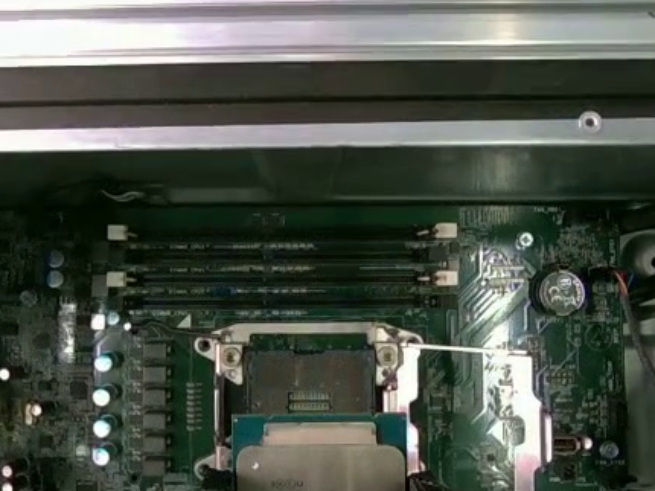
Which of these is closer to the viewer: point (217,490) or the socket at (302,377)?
Point (217,490).

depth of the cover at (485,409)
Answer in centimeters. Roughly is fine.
27 cm.

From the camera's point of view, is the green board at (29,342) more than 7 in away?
Yep.

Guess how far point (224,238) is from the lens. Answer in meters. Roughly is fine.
0.27 m.

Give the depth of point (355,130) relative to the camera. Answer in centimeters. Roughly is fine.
13 cm.

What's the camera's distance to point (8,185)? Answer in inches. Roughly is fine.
9 in.

